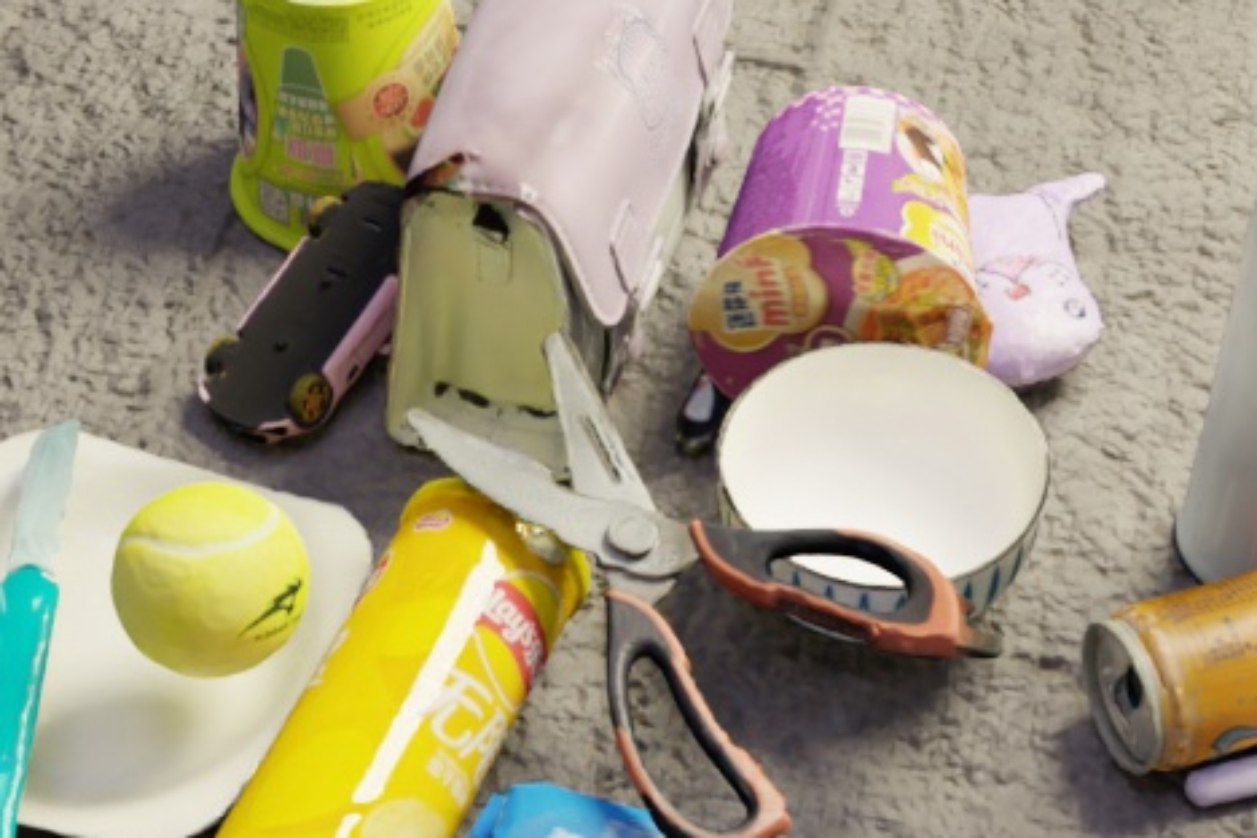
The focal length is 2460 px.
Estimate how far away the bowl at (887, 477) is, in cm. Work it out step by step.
Edge pixels: (716, 477), (1049, 477)
Actual span ≈ 11.9 cm
Span in pixels = 1049 - 716 = 333 px
Depth = focal length × actual span / span in pixels = 2460 × 11.9 / 333 = 87.9 cm
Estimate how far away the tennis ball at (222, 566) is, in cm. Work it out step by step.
Edge pixels: (109, 578), (311, 578)
Actual span ≈ 6.7 cm
Span in pixels = 311 - 109 = 202 px
Depth = focal length × actual span / span in pixels = 2460 × 6.7 / 202 = 81.6 cm
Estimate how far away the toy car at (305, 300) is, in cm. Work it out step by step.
Edge pixels: (404, 188), (220, 424)
Actual span ≈ 11.8 cm
Span in pixels = √((404 - 220)² + (424 - 188)²) = 299 px
Depth = focal length × actual span / span in pixels = 2460 × 11.8 / 299 = 97.1 cm
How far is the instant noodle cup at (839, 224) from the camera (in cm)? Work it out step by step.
Edge pixels: (927, 110), (719, 398)
Actual span ≈ 13.6 cm
Span in pixels = √((927 - 719)² + (398 - 110)²) = 355 px
Depth = focal length × actual span / span in pixels = 2460 × 13.6 / 355 = 94.2 cm
